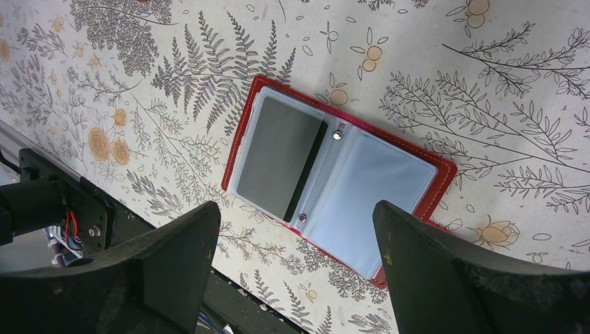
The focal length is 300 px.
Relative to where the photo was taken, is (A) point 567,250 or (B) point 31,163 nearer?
(A) point 567,250

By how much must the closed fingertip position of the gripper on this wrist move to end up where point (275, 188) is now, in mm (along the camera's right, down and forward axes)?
(-16, -4, 87)

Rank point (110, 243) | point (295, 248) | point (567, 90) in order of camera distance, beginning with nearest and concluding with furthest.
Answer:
1. point (567, 90)
2. point (295, 248)
3. point (110, 243)

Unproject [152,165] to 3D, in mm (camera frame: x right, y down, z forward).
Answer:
(-152, -5, 313)

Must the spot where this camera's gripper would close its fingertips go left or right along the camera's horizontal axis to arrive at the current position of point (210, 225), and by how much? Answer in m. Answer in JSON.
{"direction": "left", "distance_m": 0.038}

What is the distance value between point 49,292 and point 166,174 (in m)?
0.274

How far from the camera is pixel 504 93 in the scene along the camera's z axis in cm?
16.9

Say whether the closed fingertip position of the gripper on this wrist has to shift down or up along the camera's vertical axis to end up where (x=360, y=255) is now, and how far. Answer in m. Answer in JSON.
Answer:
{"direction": "down", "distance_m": 0.043}

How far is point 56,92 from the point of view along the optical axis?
36.9cm

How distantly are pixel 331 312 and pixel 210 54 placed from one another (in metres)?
0.239

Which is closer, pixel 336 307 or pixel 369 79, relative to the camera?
pixel 369 79

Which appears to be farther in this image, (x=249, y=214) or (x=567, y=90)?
(x=249, y=214)

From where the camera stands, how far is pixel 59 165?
0.398 meters

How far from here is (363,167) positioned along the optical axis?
20.4 cm

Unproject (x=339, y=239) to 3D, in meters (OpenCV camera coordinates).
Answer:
(0.031, 0.051, 0.223)

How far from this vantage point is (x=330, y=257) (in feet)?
0.767

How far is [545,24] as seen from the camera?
0.156 m

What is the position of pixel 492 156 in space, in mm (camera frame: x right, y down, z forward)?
(115, -8, 177)

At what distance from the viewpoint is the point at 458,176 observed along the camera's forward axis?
187 mm

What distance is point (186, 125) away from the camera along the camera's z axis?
28.1 cm

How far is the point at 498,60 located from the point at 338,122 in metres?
0.099

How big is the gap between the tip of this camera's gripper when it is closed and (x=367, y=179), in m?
0.075

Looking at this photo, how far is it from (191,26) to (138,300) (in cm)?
24.6

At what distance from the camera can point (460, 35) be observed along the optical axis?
0.173 meters

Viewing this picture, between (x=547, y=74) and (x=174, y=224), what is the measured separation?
19.8cm

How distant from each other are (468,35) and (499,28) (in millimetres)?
15

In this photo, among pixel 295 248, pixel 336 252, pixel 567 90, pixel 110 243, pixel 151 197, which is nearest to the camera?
pixel 567 90
